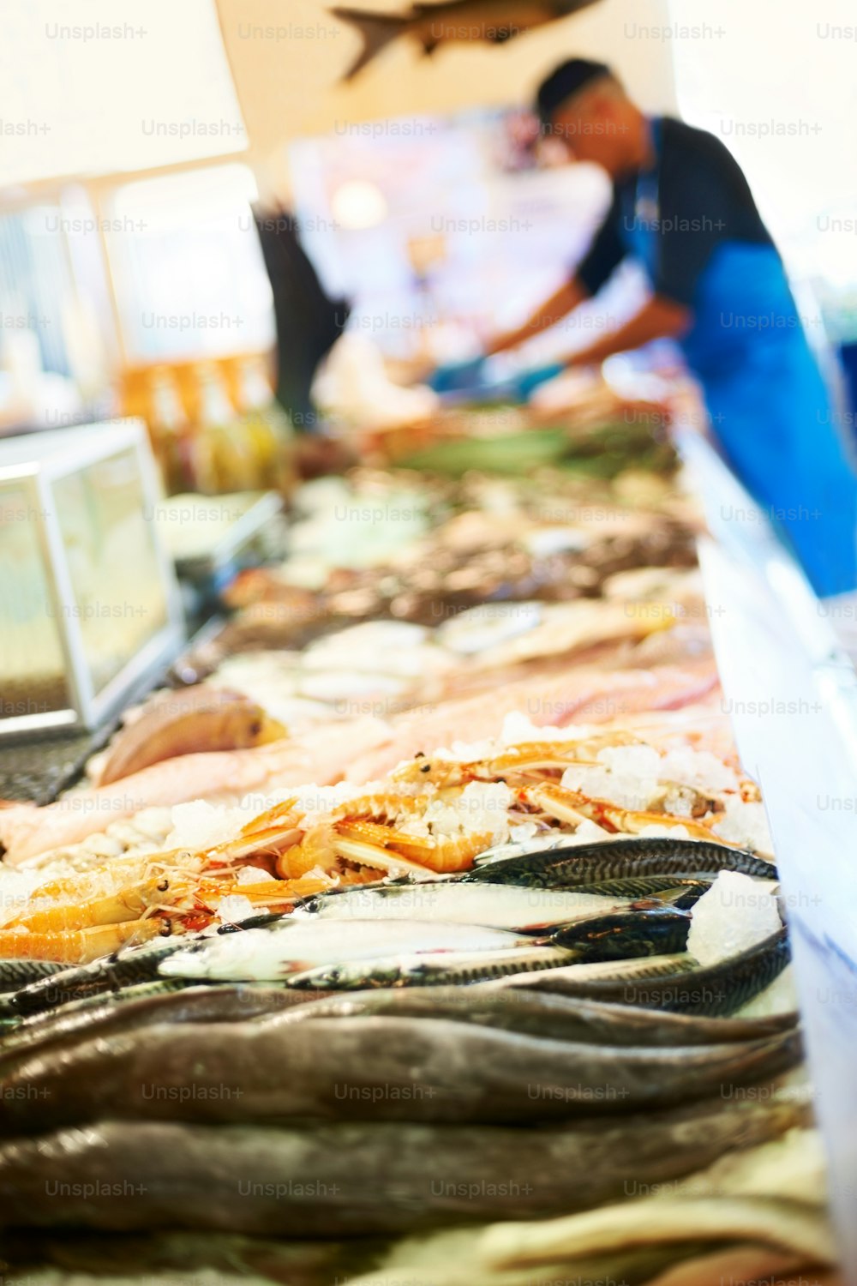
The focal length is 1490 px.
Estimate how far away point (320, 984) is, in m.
1.042
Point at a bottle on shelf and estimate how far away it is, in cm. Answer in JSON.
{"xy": [266, 427], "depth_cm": 233.5}
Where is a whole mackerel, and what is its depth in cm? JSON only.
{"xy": [620, 862], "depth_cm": 112.6}
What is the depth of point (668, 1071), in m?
0.986
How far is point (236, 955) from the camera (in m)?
1.070
